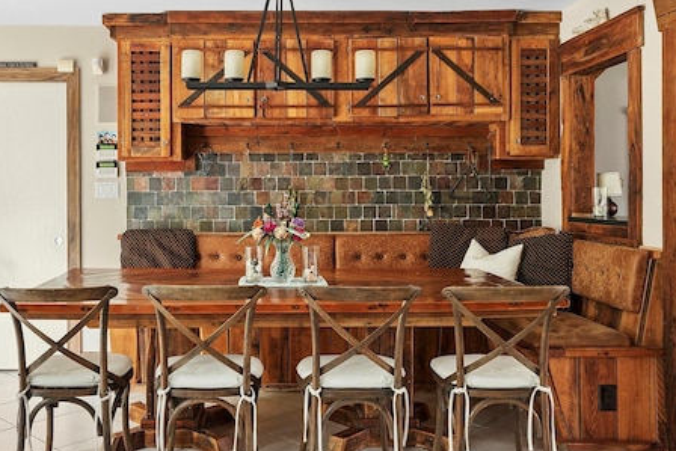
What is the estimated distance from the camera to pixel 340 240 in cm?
454

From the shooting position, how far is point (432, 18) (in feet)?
14.0

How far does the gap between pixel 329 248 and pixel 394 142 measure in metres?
0.94

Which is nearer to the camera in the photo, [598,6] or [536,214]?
[598,6]

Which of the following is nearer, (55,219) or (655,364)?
(655,364)

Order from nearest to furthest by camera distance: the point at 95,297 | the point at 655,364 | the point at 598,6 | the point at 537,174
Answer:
1. the point at 95,297
2. the point at 655,364
3. the point at 598,6
4. the point at 537,174

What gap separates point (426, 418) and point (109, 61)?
3200 mm

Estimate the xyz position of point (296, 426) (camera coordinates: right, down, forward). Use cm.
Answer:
(-23, 109, 354)

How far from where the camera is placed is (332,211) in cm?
475

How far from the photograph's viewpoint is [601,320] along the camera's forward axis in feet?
12.1

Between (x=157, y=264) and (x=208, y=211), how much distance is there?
589 mm

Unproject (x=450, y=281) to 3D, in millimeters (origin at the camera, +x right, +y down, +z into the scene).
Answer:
(570, 283, 3359)

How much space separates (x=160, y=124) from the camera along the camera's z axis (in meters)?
4.21

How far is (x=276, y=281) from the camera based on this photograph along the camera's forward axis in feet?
10.6

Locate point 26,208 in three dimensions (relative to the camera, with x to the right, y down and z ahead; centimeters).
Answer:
(-225, -12, 445)

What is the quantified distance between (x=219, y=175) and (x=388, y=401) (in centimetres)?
245

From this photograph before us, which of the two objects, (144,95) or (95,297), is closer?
(95,297)

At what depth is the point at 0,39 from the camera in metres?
4.37

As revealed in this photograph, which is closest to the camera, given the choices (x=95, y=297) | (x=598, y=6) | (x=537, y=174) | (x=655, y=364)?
(x=95, y=297)

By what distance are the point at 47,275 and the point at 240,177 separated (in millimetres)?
1570

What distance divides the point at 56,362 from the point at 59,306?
0.36m

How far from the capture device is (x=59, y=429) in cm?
340

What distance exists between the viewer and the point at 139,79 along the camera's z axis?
418 cm
